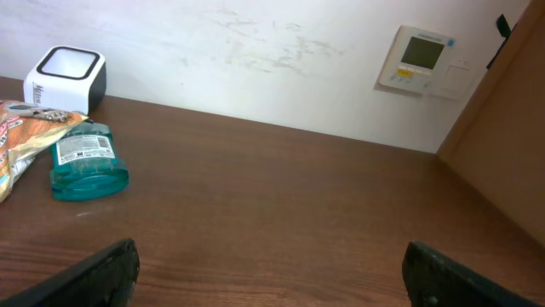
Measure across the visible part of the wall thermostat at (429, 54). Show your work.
Actual span ≈ 12.7 cm
Edges: (420, 92), (435, 33)
Apparent span = sqrt((435 - 420)^2 + (92 - 33)^2) = 61 px
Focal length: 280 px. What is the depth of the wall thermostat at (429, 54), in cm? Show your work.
Depth = focal length * actual span / apparent span = 280 * 12.7 / 61 = 58.3 cm
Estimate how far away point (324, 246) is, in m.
0.34
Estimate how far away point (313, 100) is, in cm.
63.1
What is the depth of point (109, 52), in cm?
54.1
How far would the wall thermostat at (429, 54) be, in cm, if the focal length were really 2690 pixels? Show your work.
Depth = focal length * actual span / apparent span = 2690 * 12.7 / 61 = 560.0 cm
